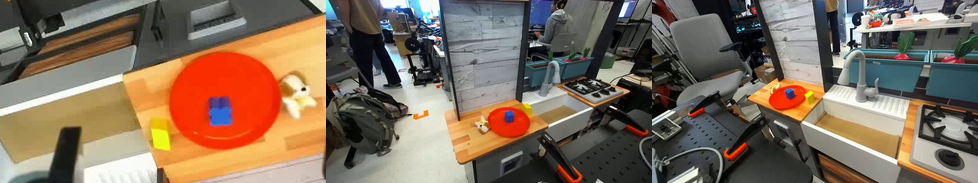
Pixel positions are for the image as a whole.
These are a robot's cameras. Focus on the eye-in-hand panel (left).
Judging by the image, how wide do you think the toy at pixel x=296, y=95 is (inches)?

2.0 inches

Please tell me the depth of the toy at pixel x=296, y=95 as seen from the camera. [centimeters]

74.7 centimeters

